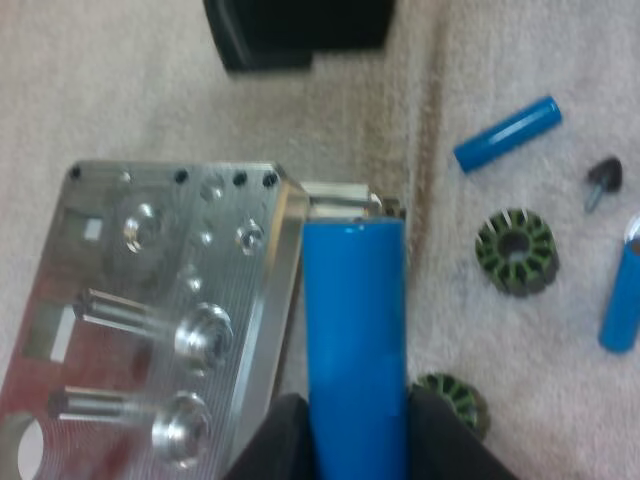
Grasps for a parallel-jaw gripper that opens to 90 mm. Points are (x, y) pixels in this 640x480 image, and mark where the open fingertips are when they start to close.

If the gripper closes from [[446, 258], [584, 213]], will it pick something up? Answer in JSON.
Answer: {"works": true}

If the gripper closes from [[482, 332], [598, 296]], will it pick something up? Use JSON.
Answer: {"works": false, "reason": "slips"}

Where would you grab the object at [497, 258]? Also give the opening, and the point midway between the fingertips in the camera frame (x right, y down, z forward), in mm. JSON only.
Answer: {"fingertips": [[468, 280], [574, 238]], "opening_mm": 62, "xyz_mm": [108, 5, 352]}

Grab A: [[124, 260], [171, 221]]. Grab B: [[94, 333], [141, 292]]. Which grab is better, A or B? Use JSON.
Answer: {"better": "B", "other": "misses"}

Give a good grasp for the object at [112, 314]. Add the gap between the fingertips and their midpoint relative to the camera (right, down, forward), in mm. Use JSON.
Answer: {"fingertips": [[108, 350], [126, 276]], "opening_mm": 46, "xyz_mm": [-131, 38, 373]}

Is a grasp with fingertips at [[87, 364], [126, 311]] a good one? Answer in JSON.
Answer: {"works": false, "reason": "misses"}

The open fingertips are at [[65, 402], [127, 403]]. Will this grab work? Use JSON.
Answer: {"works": true}

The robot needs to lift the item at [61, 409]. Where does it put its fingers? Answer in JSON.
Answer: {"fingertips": [[76, 423], [114, 384]]}

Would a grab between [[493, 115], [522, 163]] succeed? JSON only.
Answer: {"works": true}

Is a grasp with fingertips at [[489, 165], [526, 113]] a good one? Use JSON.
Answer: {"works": false, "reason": "too_narrow"}

